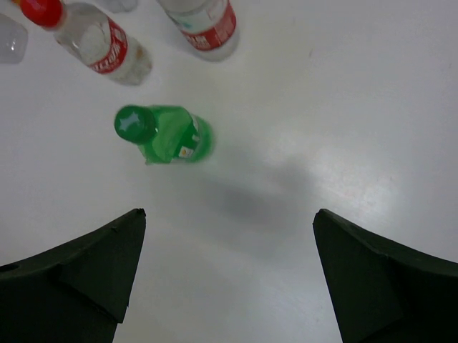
Wedging a spacer between the green bottle at (169, 135) and the red cap at (45, 13), should it be placed just right or left of the red cap at (45, 13) in the image?
Right.
If a robot that mixes up left and right were told to grab the one on the right in this view, which of the green bottle at (169, 135) or the red cap at (45, 13) would it grab?
The red cap.
If the picture were mirrored top-to-bottom, would the red cap at (45, 13) then sit nearer the bottom edge than the green bottle at (169, 135)?
Yes.
If you spun the picture half a turn, which of the green bottle at (169, 135) or the red cap at (45, 13) would sit lower in the frame?
The red cap.
